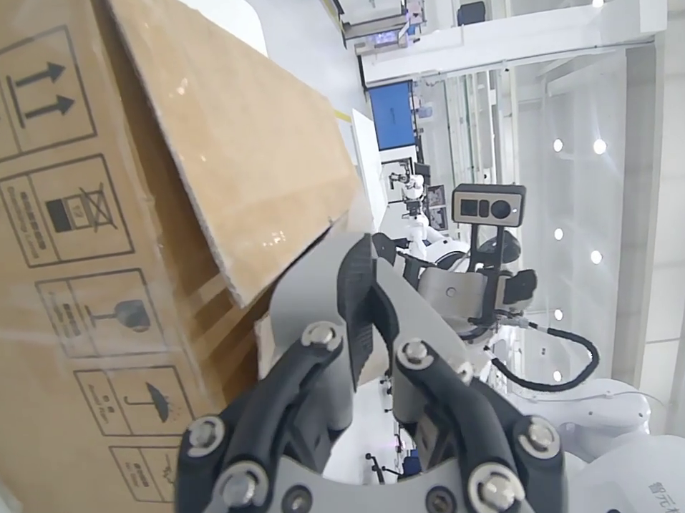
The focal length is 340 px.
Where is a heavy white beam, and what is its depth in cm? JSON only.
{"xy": [585, 29], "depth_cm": 411.0}
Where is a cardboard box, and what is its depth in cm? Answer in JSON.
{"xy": [114, 176], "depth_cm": 10.5}
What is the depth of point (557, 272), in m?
6.25
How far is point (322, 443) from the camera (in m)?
0.09
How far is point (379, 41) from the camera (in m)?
5.20
